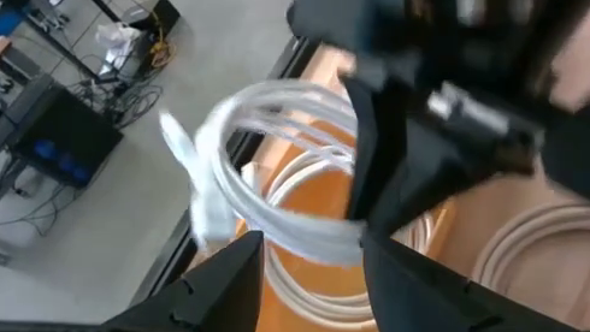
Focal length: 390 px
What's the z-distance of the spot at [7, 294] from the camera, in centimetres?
216.7

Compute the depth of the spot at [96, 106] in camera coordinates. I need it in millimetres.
2543

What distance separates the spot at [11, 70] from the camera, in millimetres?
2297

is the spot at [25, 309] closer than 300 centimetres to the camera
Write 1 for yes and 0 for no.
1

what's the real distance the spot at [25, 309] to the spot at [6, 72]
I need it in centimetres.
145.4

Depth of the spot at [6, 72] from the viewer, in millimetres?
2324

